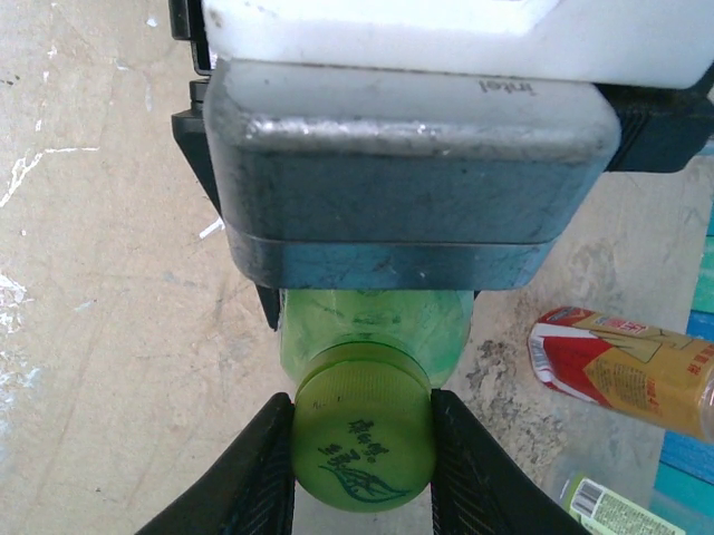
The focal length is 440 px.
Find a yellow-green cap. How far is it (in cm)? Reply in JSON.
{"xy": [363, 435], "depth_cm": 8.7}
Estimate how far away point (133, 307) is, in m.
0.239
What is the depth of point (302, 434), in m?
0.088
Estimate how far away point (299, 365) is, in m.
0.118
